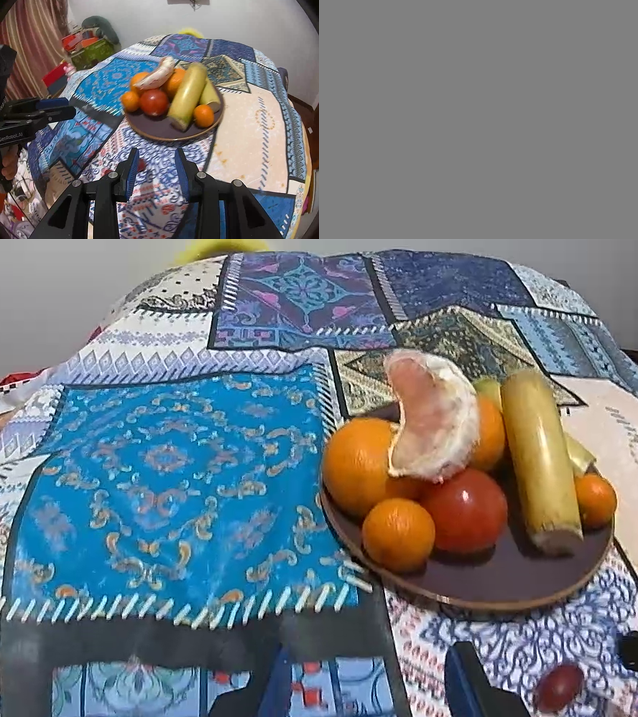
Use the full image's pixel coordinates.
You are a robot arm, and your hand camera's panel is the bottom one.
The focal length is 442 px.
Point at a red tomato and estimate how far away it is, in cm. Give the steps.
Position in the image: (467, 510)
Edge pixels: (455, 475), (479, 553)
Apparent size = sqrt((479 - 455)**2 + (553 - 475)**2) = 82 px
Physical size ~ 4.4 cm
Depth = focal length * physical size / apparent size = 442 * 4.4 / 82 = 23.7 cm
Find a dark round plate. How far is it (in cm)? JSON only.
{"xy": [514, 575], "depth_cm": 24.3}
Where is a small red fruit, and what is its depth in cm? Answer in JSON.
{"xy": [558, 688], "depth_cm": 19.2}
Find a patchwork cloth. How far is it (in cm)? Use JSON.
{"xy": [169, 482], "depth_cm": 26.4}
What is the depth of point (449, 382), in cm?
23.6
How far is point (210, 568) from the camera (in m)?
0.24
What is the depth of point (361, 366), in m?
0.40
